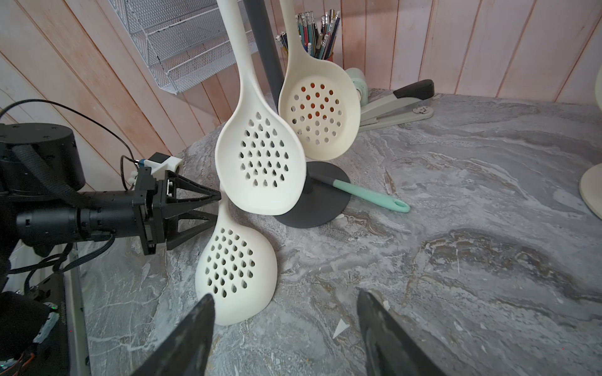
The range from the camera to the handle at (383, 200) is 289 mm.
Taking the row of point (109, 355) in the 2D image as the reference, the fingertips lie above it.
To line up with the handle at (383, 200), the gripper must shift right.
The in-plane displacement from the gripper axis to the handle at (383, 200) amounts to 128 mm to the right and 58 mm down.
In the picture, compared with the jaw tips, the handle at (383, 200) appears higher.
